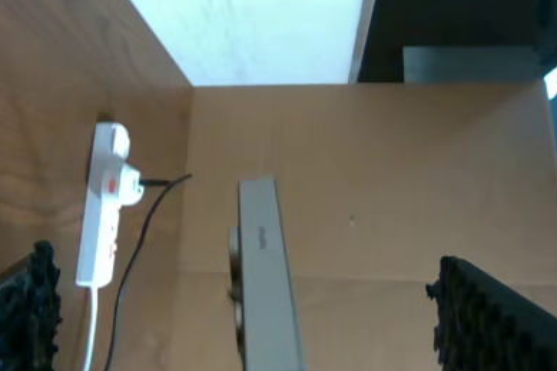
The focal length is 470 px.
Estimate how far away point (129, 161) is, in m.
0.732
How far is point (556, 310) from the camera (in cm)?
82.9
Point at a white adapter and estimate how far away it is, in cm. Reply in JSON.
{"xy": [115, 188], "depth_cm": 58.5}
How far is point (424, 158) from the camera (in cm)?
94.3
